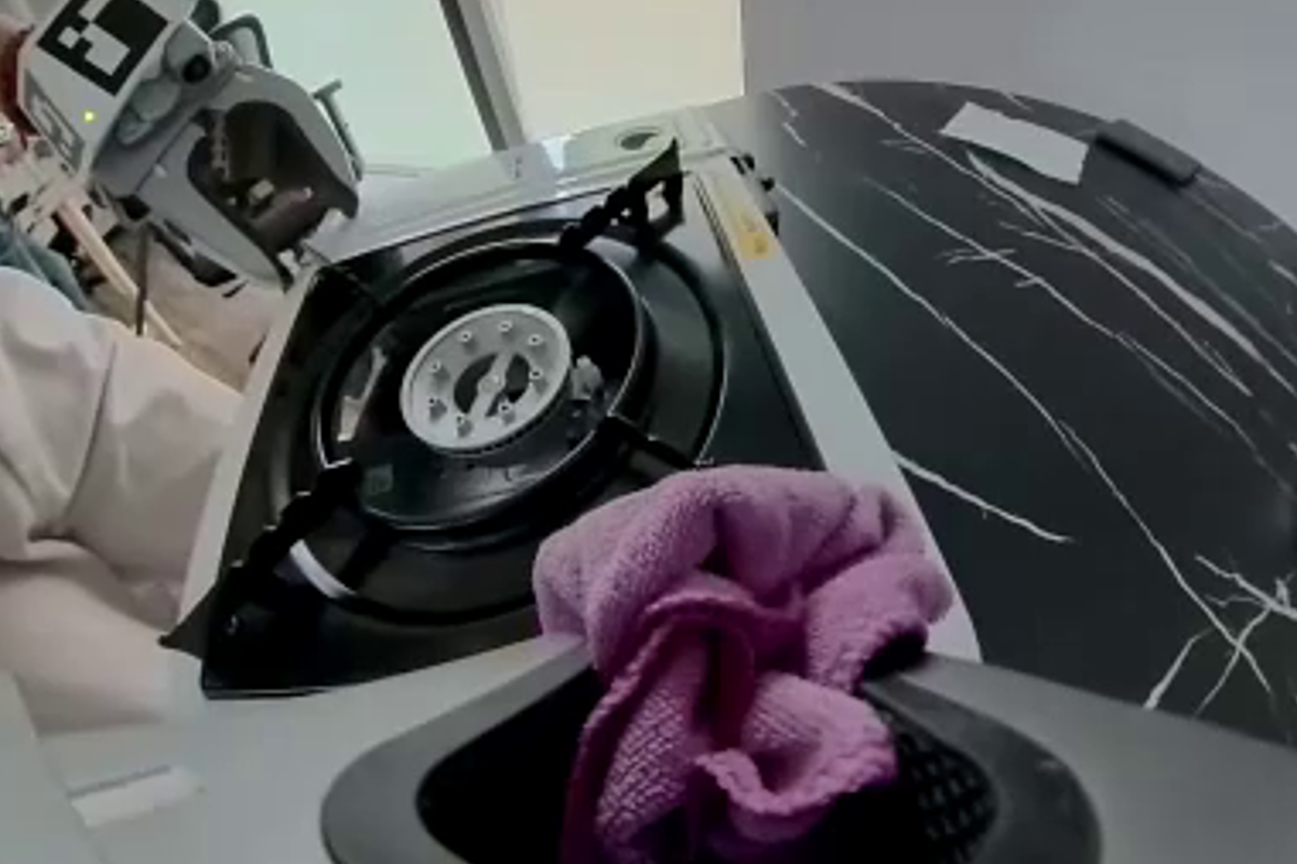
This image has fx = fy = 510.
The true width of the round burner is 7.0 cm.
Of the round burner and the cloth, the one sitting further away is the round burner.
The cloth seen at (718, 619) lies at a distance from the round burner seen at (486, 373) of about 14.8 cm.
